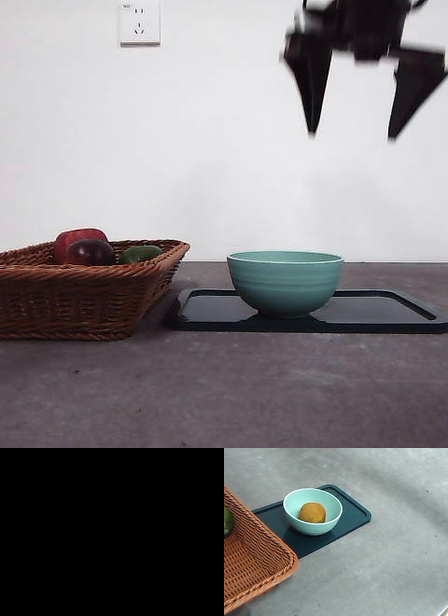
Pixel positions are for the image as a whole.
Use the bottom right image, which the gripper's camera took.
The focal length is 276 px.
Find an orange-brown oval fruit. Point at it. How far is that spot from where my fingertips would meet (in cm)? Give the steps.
Where the fingertips would meet: at (356, 610), depth: about 12.3 cm
Orange-brown oval fruit: at (312, 513), depth: about 56.3 cm
Ahead = object depth - fingertip depth = 56.3 - 12.3 = 44.0 cm
Right of the fingertips: about -8.7 cm
Down from the fingertips: about -9.3 cm
Straight-line distance = sqrt(ahead^2 + right^2 + down^2) = sqrt(44.0^2 + (-8.7)^2 + (-9.3)^2) = 45.8 cm
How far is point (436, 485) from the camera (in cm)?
84.7
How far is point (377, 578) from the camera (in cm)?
53.7
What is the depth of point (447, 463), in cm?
97.3
